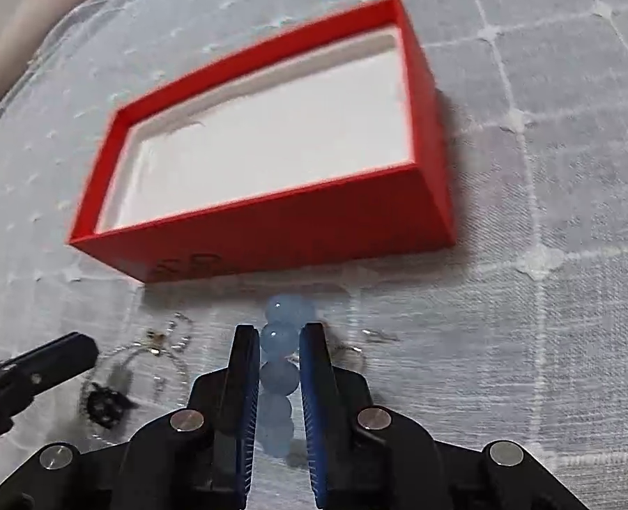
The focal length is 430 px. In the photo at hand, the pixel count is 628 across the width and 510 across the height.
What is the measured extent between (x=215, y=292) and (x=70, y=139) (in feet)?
1.073

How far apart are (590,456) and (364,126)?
0.145m

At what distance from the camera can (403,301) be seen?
16.3 cm

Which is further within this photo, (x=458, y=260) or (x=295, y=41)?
(x=295, y=41)

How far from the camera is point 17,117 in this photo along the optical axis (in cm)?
61.5

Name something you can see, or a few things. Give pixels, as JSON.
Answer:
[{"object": "blue bead bracelet", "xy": [279, 375]}]

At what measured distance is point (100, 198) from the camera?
217 millimetres

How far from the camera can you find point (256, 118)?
19.5cm

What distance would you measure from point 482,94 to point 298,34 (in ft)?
0.302

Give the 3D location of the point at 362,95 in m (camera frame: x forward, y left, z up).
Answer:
(0.167, -0.020, 0.065)

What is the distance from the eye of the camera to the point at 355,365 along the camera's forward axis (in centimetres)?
16.1

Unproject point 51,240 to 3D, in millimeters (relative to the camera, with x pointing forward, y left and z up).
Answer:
(328, 230, 10)

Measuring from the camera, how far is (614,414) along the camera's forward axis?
0.108 meters

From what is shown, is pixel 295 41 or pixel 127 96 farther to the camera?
pixel 127 96

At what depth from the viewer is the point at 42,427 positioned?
9.16 inches

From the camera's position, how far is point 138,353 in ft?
0.717

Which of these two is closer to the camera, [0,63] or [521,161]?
[521,161]

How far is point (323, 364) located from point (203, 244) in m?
0.098
